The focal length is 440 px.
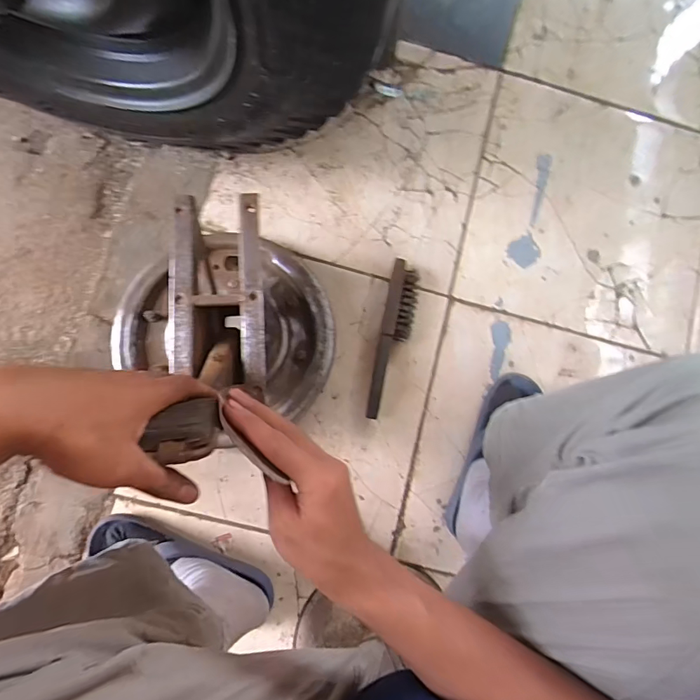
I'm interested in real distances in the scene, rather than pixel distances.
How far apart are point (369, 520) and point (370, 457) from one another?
9.1cm

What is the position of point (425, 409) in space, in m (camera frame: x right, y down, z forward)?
(0.115, 0.090, 0.665)

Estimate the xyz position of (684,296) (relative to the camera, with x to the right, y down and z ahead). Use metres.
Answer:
(0.547, -0.087, 0.718)

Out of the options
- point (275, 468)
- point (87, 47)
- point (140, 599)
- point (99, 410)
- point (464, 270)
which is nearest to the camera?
point (99, 410)

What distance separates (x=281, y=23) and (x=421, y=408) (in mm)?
496

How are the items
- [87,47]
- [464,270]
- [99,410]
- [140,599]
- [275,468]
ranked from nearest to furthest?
[99,410], [275,468], [140,599], [87,47], [464,270]

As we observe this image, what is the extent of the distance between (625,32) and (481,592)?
863 millimetres

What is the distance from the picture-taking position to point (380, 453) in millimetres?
654

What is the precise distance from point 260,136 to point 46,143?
0.372m

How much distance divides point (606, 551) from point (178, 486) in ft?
0.896

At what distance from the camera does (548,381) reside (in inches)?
26.62

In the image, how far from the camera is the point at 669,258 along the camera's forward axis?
2.382 feet

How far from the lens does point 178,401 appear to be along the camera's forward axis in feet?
1.012

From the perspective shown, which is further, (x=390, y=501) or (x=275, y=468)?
(x=390, y=501)

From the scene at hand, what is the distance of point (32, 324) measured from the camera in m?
0.638

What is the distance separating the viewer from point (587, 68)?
70.9cm

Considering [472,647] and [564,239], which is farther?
[564,239]

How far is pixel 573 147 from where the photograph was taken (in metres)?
0.705

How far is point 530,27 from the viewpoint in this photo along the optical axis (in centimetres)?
71.6

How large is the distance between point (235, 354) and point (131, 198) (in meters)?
0.355

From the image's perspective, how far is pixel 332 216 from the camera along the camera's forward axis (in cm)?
68.3

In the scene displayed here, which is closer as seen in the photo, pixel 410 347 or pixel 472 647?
pixel 472 647

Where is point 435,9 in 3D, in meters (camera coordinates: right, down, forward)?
(0.141, -0.561, 0.723)
